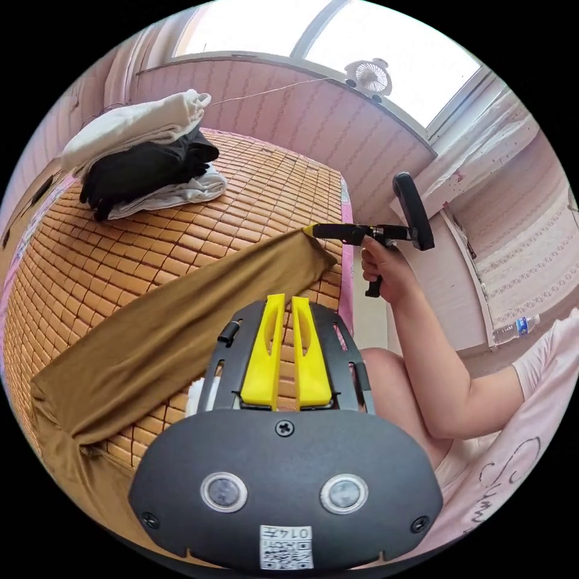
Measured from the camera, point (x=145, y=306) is 185 millimeters away.
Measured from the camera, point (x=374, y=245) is 242 millimeters away.
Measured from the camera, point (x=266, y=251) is 300 millimeters away.
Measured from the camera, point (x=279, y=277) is 292 millimeters away.
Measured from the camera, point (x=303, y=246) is 335 millimeters away.
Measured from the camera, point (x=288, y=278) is 298 millimeters away.
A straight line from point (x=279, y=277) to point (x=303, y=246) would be 91 millimeters long.
